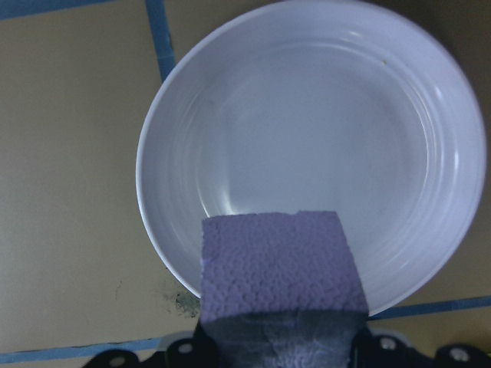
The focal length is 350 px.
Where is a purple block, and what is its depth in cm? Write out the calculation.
Position in the image: (270, 262)
Edge pixels: (203, 269), (353, 261)
Span in the image = sqrt((353 - 203)^2 + (269 - 261)^2) = 150 px
Real span ≈ 5.1 cm
Distance = focal length * real span / span in the image = 350 * 5.1 / 150 = 11.9 cm
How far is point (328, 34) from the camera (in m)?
0.19
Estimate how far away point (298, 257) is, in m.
0.12
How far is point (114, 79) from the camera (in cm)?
21.0
